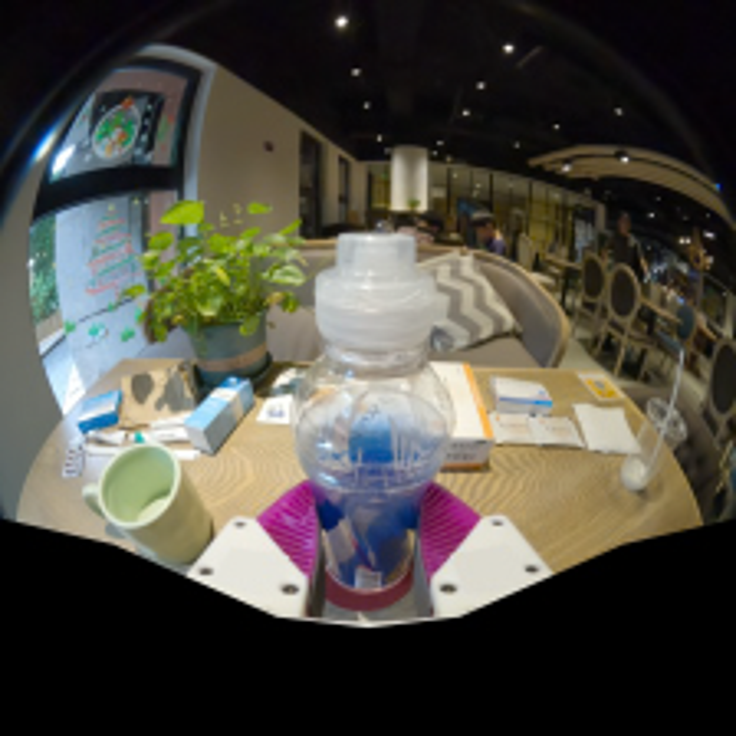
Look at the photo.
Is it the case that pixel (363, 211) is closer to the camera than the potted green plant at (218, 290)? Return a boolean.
false
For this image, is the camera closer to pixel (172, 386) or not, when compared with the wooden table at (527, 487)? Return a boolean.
false
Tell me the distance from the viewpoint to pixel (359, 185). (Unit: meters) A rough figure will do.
roughly 5.20 meters
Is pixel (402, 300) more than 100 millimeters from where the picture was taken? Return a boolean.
false
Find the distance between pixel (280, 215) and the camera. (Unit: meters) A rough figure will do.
roughly 2.65 meters
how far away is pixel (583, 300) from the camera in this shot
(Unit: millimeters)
roughly 2370 millimeters
